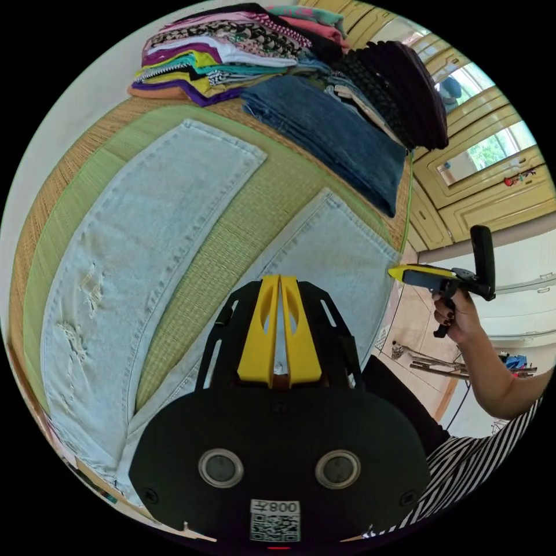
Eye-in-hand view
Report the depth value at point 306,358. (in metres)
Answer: Around 0.068 metres.
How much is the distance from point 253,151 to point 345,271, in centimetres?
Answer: Around 26.0 centimetres.
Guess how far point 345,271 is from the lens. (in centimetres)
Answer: Around 24.6 centimetres.
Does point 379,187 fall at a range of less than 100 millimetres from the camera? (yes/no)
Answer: No.
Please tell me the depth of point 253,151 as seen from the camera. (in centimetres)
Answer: Around 22.9 centimetres.
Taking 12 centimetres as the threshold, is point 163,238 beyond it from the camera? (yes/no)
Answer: Yes.
